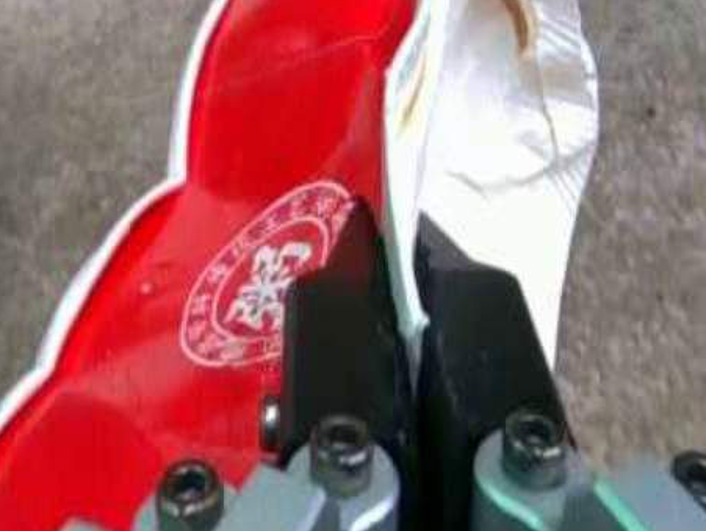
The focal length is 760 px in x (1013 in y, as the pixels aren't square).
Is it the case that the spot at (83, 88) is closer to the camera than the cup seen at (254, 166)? no
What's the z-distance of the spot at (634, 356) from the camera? Maybe 15.8 cm.
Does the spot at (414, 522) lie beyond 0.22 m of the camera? no
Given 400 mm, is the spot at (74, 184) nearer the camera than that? yes
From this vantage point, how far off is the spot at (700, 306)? The depth is 16.3 cm.
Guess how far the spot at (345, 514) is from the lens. About 8.7 cm from the camera.
